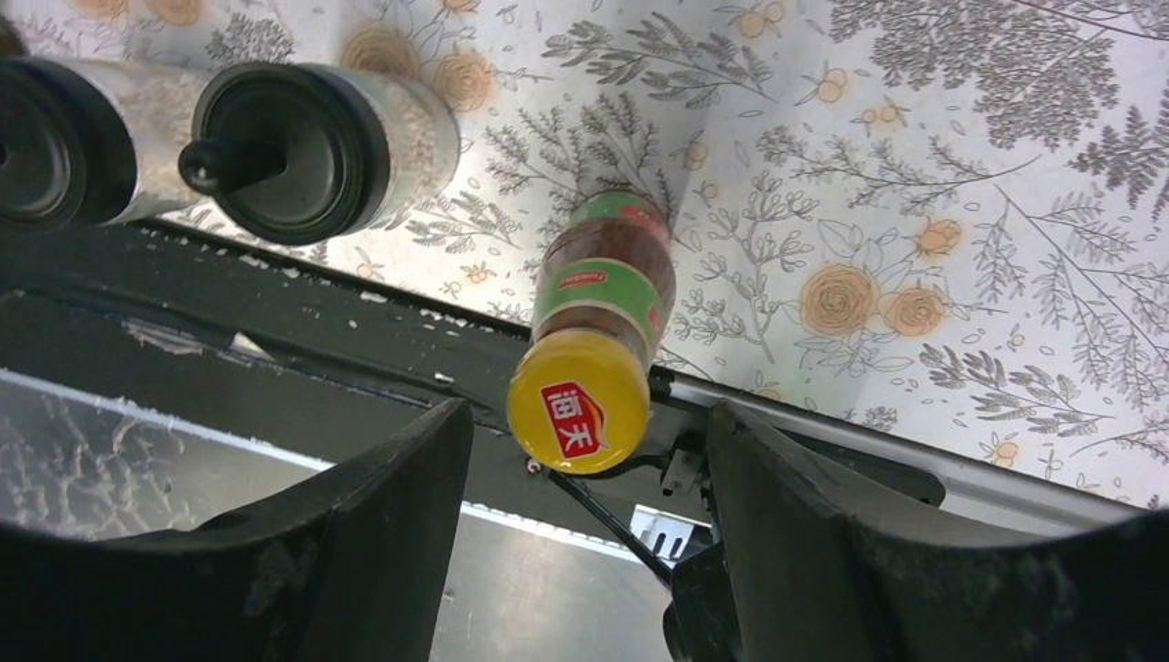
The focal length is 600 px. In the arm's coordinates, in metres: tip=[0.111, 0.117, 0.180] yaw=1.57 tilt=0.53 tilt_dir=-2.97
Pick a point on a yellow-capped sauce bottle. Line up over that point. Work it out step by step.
Yellow-capped sauce bottle: pixel (600, 297)
Spot straight below the gripper: (586, 411)
Error right in the picture ≈ 0.002 m
Error up in the picture ≈ 0.022 m
Picture right, in the arm's axes = (cos(yaw), sin(yaw)) = (cos(1.57), sin(1.57)) = (0.001, 1.000)
Picture up, in the arm's axes = (-sin(yaw), cos(yaw)) = (-1.000, 0.001)
Move = error right × picture right + error up × picture up = 0.002 × (0.001, 1.000) + 0.022 × (-1.000, 0.001) = (-0.022, 0.002) m
Target = tip + move = (0.111, 0.117) + (-0.022, 0.002) = (0.089, 0.119) m
Length of the move = √((-0.022)² + 0.002²) = 0.022 m
Lined up already (within 0.02 m)? 0.022 ≥ 0.02, so no
